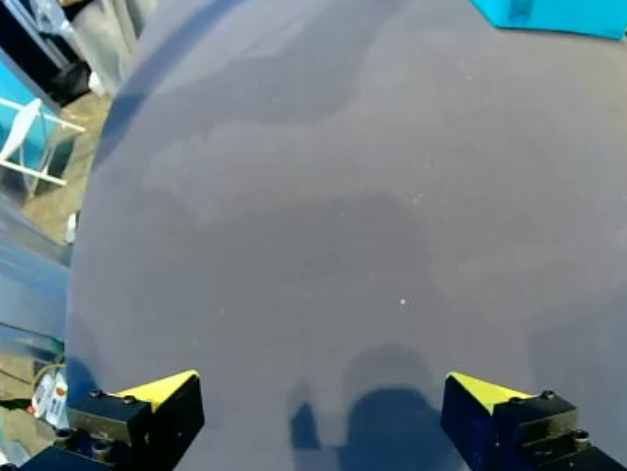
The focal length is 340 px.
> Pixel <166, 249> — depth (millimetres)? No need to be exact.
341
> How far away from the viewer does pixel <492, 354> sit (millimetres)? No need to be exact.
236
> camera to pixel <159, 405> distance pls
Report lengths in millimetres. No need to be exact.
77
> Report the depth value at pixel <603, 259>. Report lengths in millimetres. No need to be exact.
238
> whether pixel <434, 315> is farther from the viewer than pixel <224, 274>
no
